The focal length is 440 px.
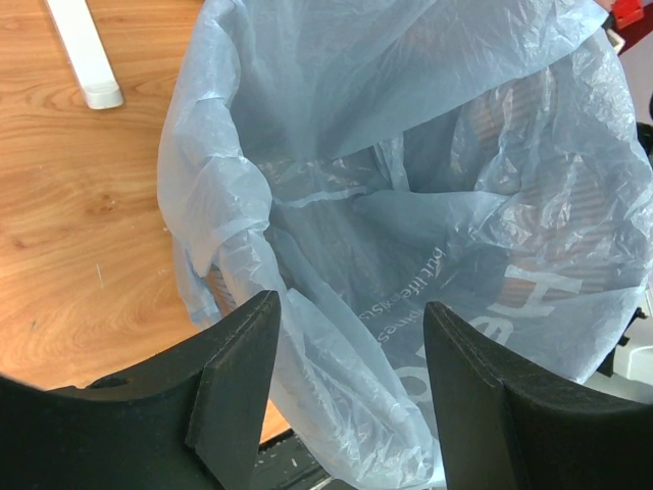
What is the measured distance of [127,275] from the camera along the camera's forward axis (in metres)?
0.419

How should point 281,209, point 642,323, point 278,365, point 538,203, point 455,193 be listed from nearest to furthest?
point 278,365, point 538,203, point 455,193, point 281,209, point 642,323

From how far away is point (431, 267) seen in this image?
1.178 feet

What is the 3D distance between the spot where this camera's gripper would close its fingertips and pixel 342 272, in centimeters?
24.1

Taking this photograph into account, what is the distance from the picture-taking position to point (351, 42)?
0.299m

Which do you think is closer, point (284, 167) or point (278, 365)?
point (278, 365)

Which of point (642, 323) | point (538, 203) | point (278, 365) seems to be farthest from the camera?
point (642, 323)

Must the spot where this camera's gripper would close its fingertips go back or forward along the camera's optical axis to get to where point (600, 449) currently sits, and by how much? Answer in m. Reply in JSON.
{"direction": "back", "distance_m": 0.103}

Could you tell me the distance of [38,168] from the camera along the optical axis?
399 mm

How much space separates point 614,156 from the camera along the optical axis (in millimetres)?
273

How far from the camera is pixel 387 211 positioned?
1.304 ft

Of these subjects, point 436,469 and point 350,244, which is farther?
point 350,244

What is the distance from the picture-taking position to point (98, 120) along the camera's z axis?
422mm

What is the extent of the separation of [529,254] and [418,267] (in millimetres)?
91

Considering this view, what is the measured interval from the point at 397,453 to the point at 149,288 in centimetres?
32.0

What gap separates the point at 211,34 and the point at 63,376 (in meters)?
0.337

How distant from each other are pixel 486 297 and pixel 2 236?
396 mm

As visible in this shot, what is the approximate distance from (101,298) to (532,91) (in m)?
0.395

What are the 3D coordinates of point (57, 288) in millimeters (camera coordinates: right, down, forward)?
(-235, 38, 396)

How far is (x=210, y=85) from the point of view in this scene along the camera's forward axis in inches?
7.43

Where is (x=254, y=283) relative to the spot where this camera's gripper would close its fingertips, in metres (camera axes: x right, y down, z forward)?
(-0.036, -0.005, 0.026)

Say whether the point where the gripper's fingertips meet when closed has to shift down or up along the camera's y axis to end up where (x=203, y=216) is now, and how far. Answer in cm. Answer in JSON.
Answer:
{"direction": "up", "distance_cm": 3.2}

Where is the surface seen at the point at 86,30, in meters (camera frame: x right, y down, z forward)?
(-0.215, -0.192, 0.406)

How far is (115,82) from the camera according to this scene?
412 millimetres

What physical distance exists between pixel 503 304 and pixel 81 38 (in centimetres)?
42.2

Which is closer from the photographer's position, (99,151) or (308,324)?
(308,324)

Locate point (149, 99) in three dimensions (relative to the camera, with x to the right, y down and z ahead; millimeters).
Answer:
(-173, -142, 442)
